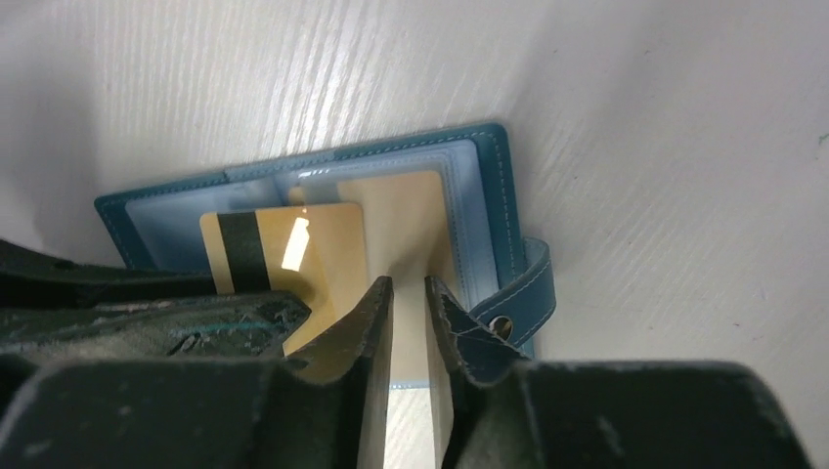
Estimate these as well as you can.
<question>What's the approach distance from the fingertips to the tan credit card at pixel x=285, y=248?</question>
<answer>The tan credit card at pixel x=285, y=248 is 0.3in ahead.</answer>
